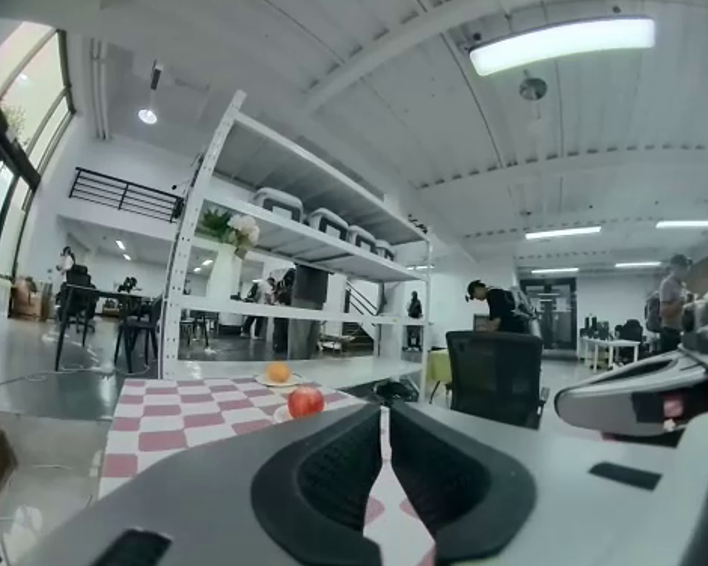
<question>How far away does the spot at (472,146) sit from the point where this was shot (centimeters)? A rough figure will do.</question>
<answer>approx. 215 centimeters</answer>
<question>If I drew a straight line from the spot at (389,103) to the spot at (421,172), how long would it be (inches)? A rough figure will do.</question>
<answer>approx. 47 inches</answer>
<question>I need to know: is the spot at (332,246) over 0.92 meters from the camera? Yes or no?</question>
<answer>yes</answer>
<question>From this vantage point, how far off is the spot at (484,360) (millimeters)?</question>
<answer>approx. 962 millimeters</answer>
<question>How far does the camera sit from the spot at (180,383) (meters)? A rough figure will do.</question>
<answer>approx. 0.58 meters</answer>
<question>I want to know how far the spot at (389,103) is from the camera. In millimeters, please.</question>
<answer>approx. 1799 millimeters</answer>
